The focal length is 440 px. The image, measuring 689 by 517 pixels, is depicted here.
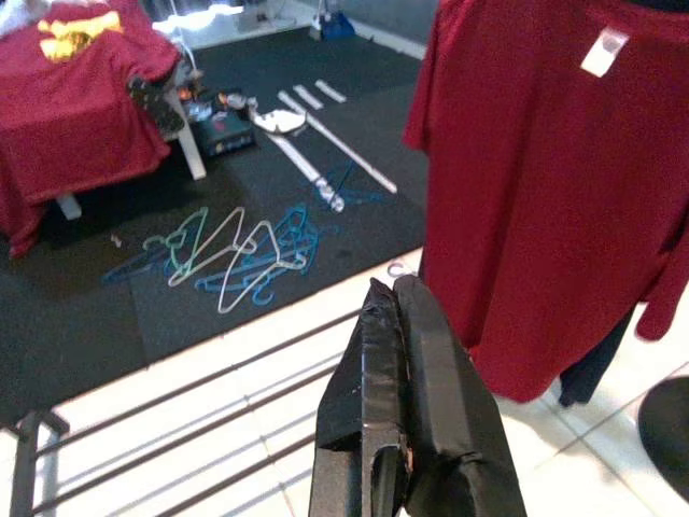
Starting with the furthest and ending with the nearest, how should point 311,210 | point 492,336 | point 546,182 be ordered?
point 311,210 > point 492,336 > point 546,182

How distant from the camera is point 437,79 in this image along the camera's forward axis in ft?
1.95

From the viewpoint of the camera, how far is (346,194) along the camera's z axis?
4.894ft

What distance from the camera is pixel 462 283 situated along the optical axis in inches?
29.78

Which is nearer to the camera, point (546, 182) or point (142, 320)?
point (546, 182)

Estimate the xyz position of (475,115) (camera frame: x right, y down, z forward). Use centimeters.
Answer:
(16.3, -18.7, 57.5)

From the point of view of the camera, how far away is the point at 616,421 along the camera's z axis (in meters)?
0.87

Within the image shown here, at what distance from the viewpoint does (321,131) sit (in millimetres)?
1844

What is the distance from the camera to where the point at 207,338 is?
1.08m

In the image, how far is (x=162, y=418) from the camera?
3.098 ft

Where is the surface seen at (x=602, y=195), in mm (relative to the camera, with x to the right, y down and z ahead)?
(293, -74, 513)

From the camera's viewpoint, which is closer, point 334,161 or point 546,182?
point 546,182

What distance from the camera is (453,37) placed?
542 millimetres

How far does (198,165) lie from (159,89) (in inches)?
16.07

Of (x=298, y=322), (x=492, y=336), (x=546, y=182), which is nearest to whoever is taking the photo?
(x=546, y=182)

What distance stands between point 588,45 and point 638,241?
0.22m

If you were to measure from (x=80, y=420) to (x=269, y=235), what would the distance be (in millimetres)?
672

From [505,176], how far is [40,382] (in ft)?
3.57

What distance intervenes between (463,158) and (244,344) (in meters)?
0.70

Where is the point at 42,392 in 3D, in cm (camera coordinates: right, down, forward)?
(-69.2, 29.9, 100.0)

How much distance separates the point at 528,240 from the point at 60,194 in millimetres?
1241

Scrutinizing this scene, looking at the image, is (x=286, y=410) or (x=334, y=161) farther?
(x=334, y=161)

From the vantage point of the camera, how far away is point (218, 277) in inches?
48.58
